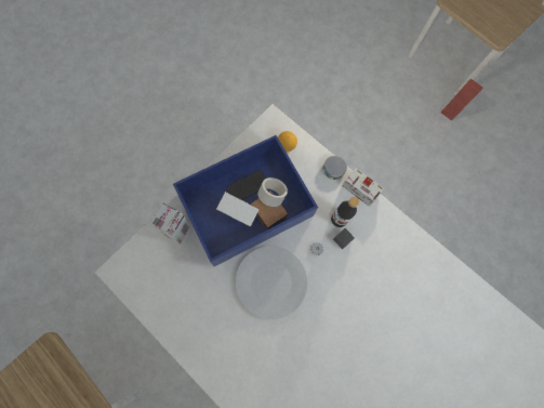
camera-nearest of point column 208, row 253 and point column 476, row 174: point column 208, row 253
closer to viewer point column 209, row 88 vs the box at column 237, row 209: box at column 237, row 209
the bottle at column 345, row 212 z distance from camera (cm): 129
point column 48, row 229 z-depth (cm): 218
